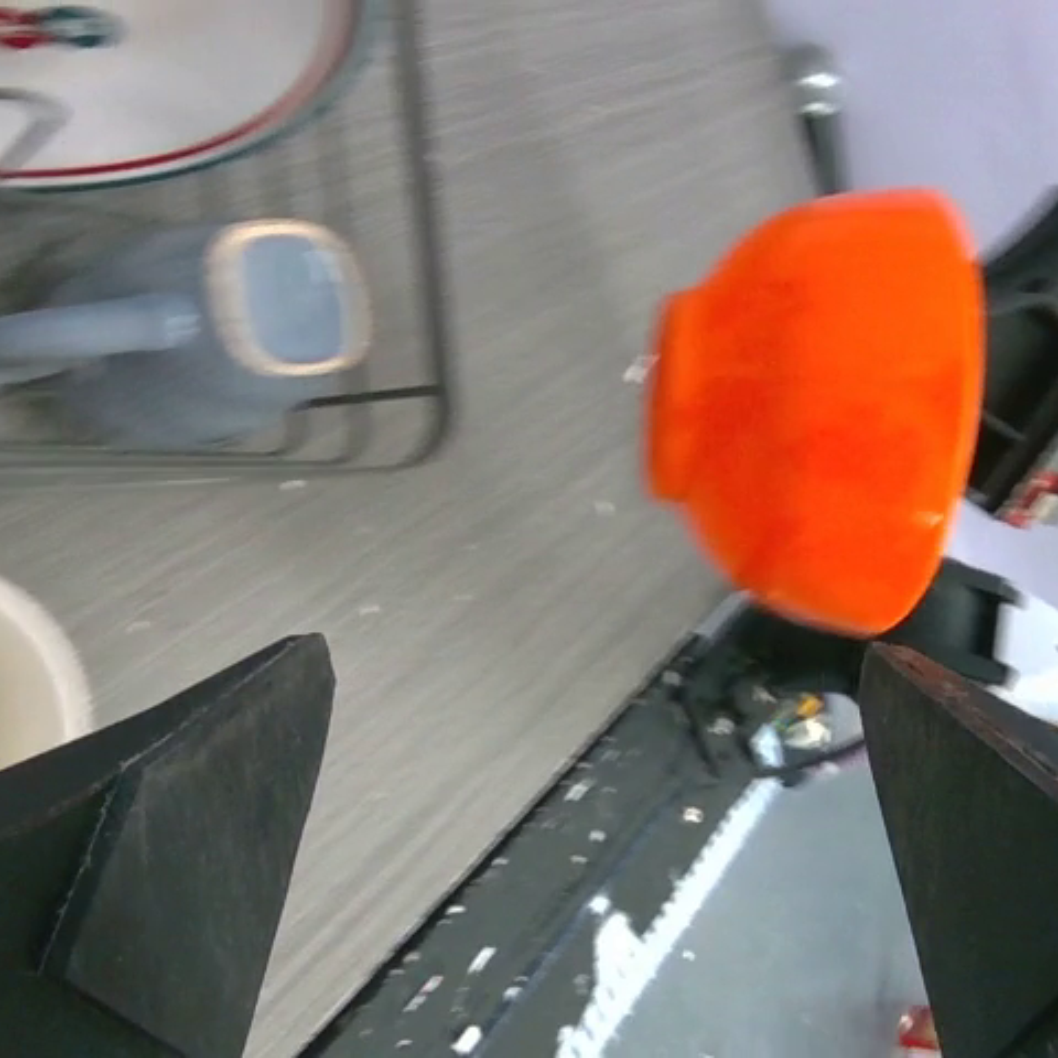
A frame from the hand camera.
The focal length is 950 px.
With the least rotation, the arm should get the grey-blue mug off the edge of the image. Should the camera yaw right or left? Right.
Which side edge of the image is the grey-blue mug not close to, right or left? Right.
